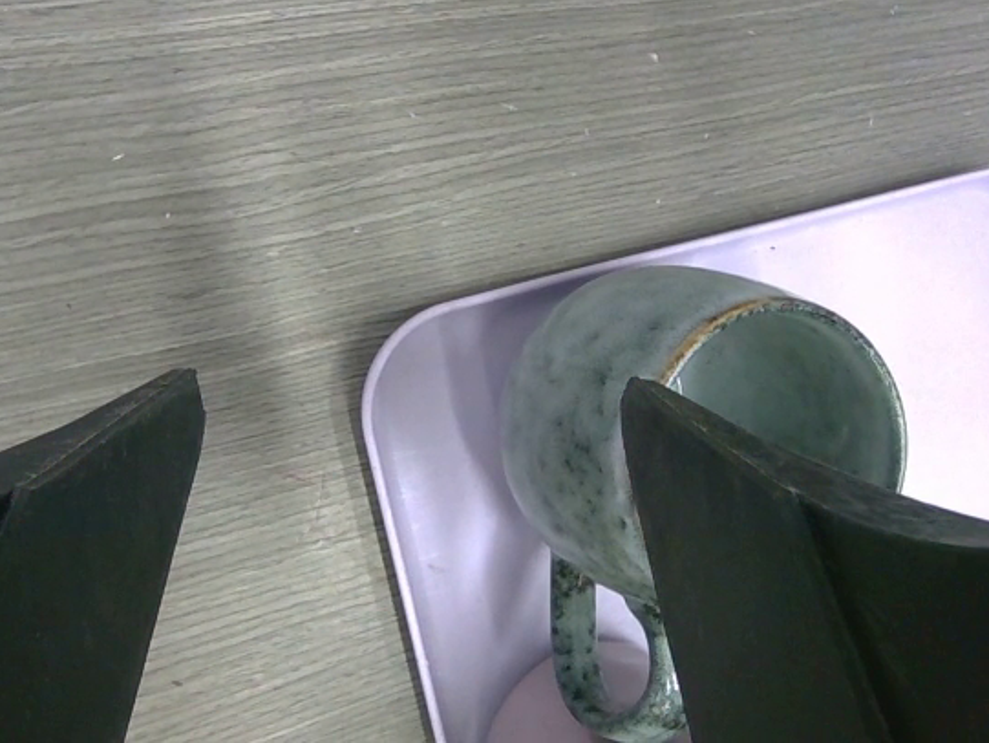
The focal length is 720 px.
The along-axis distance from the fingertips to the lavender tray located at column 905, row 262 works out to 12 centimetres.
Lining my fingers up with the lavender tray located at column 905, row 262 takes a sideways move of 20 centimetres right.
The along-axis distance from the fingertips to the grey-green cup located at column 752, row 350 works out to 4 centimetres.
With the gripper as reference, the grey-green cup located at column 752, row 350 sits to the right.
